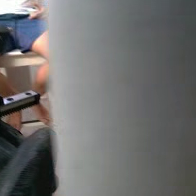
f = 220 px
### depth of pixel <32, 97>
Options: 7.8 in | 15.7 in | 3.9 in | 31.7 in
7.8 in

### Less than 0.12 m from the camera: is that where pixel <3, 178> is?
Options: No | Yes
Yes

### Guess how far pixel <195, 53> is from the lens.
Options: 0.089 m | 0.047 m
0.047 m

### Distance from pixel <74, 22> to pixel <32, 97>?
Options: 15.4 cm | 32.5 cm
15.4 cm

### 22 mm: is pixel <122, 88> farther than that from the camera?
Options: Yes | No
Yes

